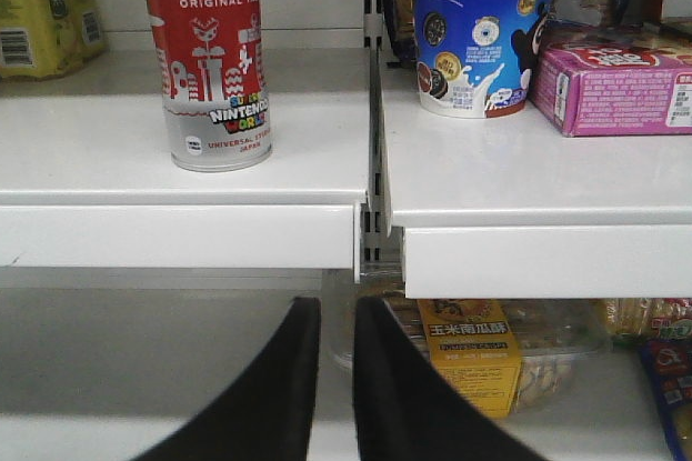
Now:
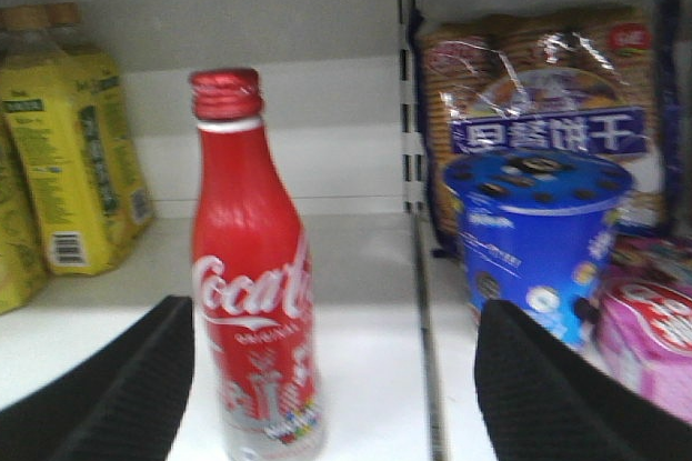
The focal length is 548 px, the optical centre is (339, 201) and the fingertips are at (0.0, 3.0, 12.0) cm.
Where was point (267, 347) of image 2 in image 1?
[210, 15]
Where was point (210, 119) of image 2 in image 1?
out of view
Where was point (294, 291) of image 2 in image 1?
out of view
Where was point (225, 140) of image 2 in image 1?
out of view
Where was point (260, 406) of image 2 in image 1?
[204, 85]
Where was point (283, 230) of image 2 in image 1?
out of view
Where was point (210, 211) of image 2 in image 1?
out of view
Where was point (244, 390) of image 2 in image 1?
[188, 68]
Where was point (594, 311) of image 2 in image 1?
[533, 55]
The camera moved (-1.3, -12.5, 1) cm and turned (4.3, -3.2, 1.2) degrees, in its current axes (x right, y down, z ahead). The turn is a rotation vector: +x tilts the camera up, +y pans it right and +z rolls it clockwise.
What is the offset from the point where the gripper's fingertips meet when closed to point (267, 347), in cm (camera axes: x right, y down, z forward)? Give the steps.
Same point in image 1: (210, 15)
Lens distortion: small
With the camera's turn undone = (210, 15) rotated by (-4.3, 3.2, -1.2) degrees = (241, 64)
Parallax in y = 64 − 347 = -283 px
Pixels from centre = 64 − 201 = -137 px
Depth = (focal length × move down − pixels from centre × move ahead) ÷ parallax = (548 × (-12.5) − (-137) × 1) ÷ (-283) = (-6850 − (-137)) ÷ (-283) = -6713 ÷ (-283) = 23.7 cm
Right of the camera = (x − centre x) × depth ÷ focal length = (267 − 339) × 23.7 ÷ 548 = -3.1 cm
Down from the camera = (y − centre y) × depth ÷ focal length = (347 − 201) × 23.7 ÷ 548 = 6.3 cm
From the fingertips = (right, down, depth) − fingertips = (-3.1, 6.3, 23.7) − (0.0, 3.0, 12.0) = (-3.1, 3.3, 11.7) cm
If I closed now, would that point be between the fingertips? no
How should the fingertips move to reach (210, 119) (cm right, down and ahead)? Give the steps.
Same point in image 1: out of view, so can't triangulate
Depth ≈ 21.5 cm
Right of the camera = (x − centre x) × depth ÷ focal length = (210 − 339) × 21.5 ÷ 548 = -5.1 cm
Down from the camera = (y − centre y) × depth ÷ focal length = (119 − 201) × 21.5 ÷ 548 = -3.2 cm
From the fingertips = (right, down, depth) − fingertips = (-5.1, -3.2, 21.5) − (0.0, 3.0, 12.0) = (-5.1, -6.2, 9.5) cm
If I closed now, would that point be between the fingertips? no
